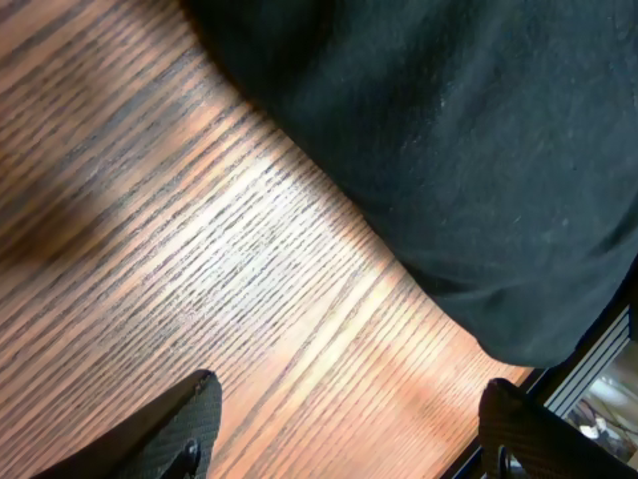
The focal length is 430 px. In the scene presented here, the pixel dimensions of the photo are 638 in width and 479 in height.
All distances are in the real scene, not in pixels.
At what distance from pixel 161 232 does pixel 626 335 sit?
35.9 cm

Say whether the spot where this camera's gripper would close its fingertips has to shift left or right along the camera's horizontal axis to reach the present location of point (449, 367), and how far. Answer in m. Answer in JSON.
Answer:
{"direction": "right", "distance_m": 0.062}

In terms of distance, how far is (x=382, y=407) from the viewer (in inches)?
8.10

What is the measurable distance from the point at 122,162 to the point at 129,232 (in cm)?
1.8

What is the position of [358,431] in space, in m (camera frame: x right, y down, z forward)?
(0.019, 0.092, 0.205)

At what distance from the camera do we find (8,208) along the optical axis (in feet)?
0.315

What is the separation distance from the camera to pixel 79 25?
0.088 m

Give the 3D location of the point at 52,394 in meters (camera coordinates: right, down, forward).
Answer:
(-0.070, 0.041, 0.119)

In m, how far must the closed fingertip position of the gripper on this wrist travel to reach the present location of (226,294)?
0.054

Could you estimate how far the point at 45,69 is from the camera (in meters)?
0.089

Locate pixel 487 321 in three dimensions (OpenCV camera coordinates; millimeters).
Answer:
(64, 31, 158)

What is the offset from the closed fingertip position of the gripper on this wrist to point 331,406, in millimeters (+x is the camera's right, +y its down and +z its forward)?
(-1, 38, 90)

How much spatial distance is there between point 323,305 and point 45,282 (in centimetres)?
8.3

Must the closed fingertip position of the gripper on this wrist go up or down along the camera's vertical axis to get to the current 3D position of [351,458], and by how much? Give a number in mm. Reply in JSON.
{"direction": "down", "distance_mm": 74}

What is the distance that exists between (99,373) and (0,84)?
0.076 metres

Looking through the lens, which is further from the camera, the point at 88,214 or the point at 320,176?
the point at 320,176

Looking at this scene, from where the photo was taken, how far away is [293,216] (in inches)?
5.24

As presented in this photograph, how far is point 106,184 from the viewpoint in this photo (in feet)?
0.340

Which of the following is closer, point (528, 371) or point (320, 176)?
point (320, 176)

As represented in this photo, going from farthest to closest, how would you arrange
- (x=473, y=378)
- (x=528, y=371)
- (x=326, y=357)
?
(x=528, y=371), (x=473, y=378), (x=326, y=357)

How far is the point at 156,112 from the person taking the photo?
0.102 m

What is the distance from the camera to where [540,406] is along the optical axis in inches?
2.87

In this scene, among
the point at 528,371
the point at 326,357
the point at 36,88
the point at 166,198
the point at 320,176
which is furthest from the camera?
the point at 528,371

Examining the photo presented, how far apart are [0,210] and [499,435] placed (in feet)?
0.370

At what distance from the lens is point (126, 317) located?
0.394 feet

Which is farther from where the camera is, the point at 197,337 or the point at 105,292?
the point at 197,337

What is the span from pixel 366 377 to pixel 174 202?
0.118m
